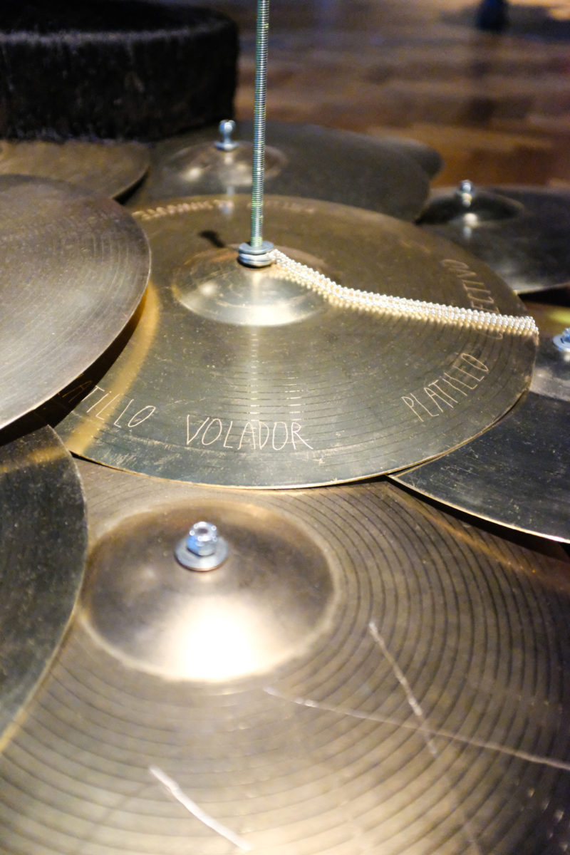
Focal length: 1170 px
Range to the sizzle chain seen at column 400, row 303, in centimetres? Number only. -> 84.4
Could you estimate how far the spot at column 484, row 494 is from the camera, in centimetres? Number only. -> 73.6
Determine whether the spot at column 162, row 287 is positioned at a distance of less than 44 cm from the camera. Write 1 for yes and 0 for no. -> 0
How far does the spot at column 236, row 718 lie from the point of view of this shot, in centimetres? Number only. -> 61.8
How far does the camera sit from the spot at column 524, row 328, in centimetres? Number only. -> 85.6
